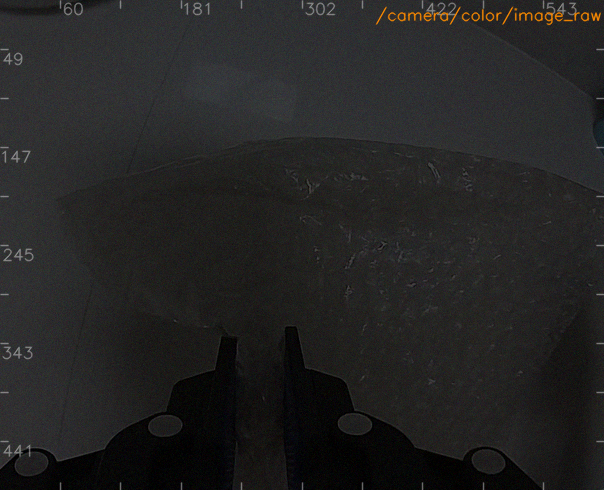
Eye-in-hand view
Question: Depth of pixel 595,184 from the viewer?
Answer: Approx. 16.1 in

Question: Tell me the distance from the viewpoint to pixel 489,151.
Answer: Approx. 14.0 in

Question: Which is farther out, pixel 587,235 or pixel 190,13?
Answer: Pixel 190,13

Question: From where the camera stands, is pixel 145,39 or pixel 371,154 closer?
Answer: Pixel 371,154

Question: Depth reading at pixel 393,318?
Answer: Approx. 5.6 in

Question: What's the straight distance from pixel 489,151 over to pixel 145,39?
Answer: Approx. 11.9 in

